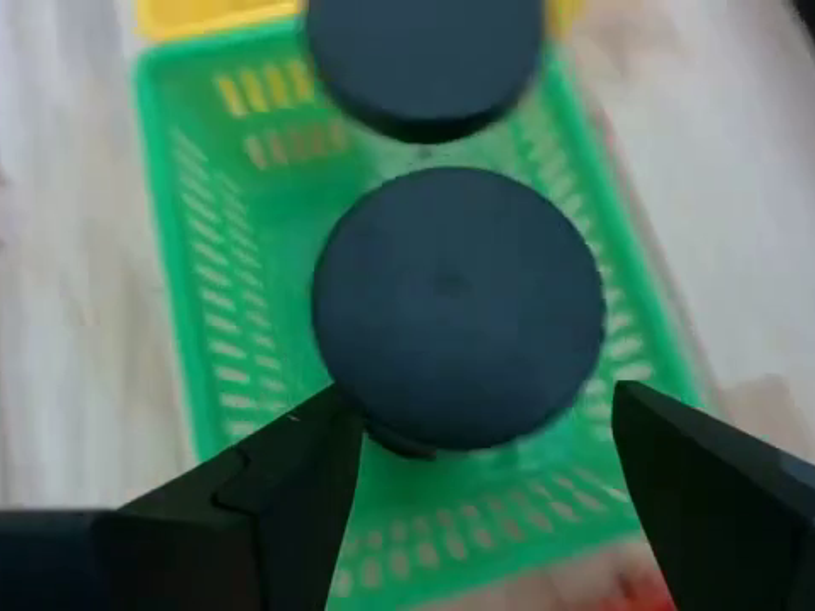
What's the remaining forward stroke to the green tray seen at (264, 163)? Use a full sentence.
Counting only the direction the gripper points, the green tray seen at (264, 163) is ahead of the jaw tips by 9.8 centimetres.
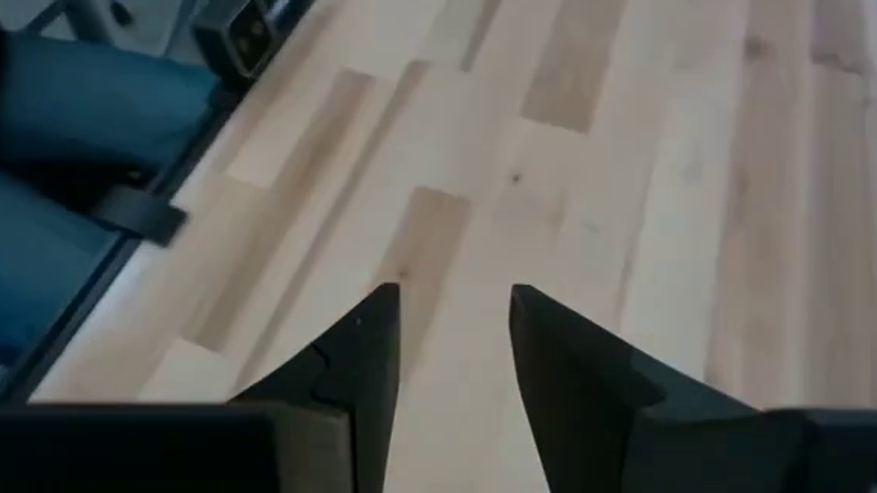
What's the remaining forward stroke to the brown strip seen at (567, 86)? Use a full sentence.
Counting only the direction the gripper points, the brown strip seen at (567, 86) is ahead of the jaw tips by 26.1 centimetres.
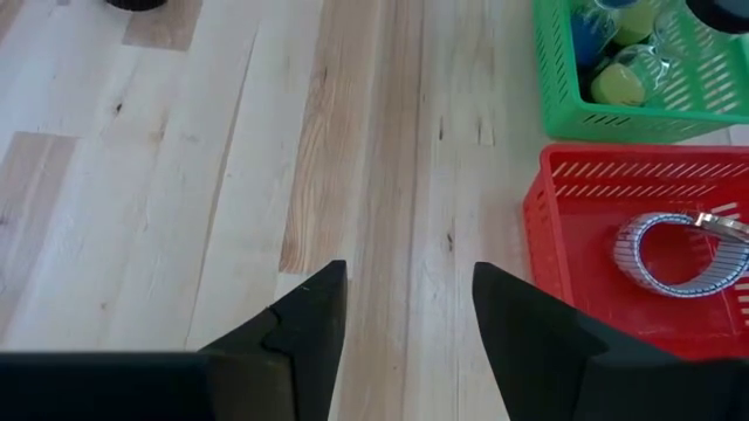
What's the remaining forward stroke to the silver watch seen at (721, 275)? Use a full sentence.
Counting only the direction the gripper points, the silver watch seen at (721, 275) is ahead of the jaw tips by 9.7 centimetres.
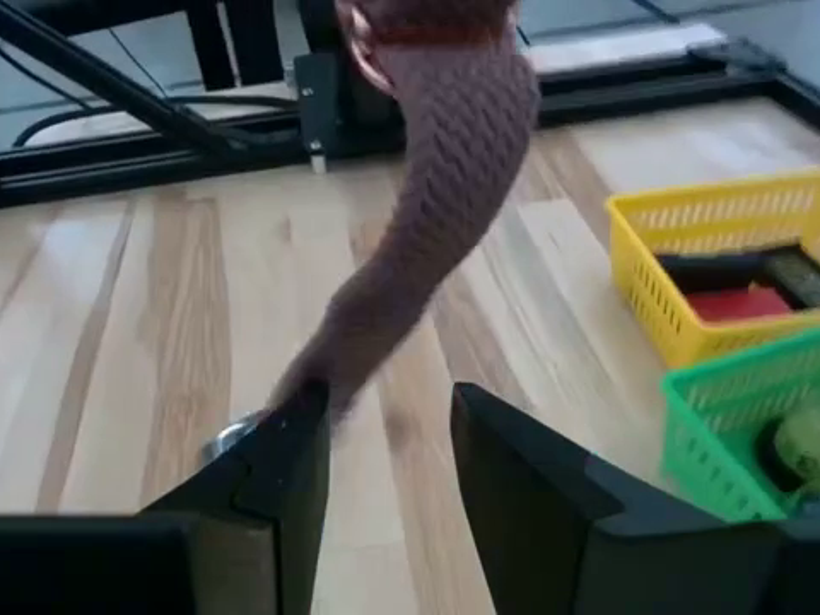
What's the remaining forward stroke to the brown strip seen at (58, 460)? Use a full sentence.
Counting only the direction the gripper points, the brown strip seen at (58, 460) is ahead of the jaw tips by 16.7 centimetres.
